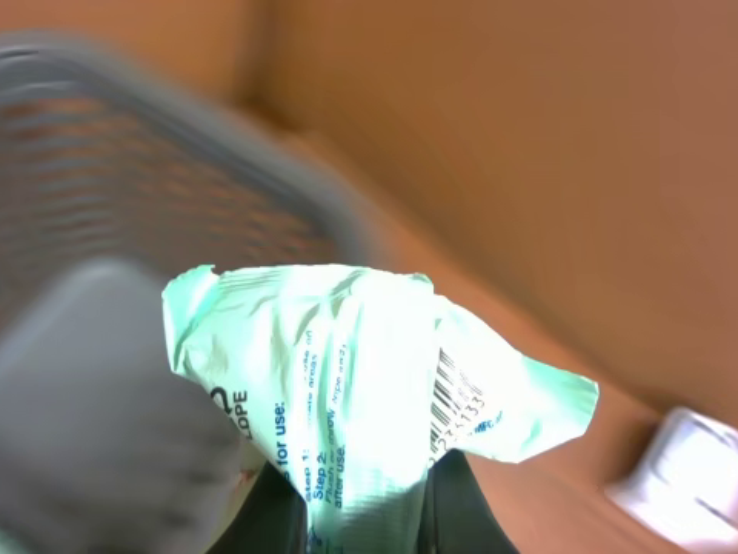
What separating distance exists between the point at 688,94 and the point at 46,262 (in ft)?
1.934

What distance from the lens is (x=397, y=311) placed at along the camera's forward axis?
0.084 m

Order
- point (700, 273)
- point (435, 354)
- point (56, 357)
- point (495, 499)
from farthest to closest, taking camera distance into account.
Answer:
point (495, 499)
point (700, 273)
point (56, 357)
point (435, 354)

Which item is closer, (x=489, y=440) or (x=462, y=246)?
(x=489, y=440)

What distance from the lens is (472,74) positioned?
20.58 inches

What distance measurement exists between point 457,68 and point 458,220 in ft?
0.668

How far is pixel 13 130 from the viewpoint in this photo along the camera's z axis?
35.0 centimetres

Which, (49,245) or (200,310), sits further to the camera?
(49,245)

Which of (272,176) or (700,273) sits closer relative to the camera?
(272,176)

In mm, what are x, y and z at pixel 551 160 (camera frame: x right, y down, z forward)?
(190, -122, 537)

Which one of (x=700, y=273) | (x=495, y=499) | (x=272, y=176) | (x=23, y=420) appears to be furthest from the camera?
(x=495, y=499)

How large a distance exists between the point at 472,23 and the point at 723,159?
25.1 centimetres

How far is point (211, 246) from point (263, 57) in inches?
14.66

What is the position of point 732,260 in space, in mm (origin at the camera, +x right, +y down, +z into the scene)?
(345, -15, 495)

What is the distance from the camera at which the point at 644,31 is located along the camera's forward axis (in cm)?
41.1

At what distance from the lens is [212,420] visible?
1.577ft

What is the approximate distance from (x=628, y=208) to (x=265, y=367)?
530 mm

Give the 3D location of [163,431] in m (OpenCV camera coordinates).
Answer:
(-0.196, 0.148, 0.463)

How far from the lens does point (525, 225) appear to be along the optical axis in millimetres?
614

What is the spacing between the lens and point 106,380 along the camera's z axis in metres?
0.465

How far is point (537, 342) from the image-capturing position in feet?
2.234

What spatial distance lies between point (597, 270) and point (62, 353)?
582 mm

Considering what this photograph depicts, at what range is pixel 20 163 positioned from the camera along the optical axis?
372 millimetres
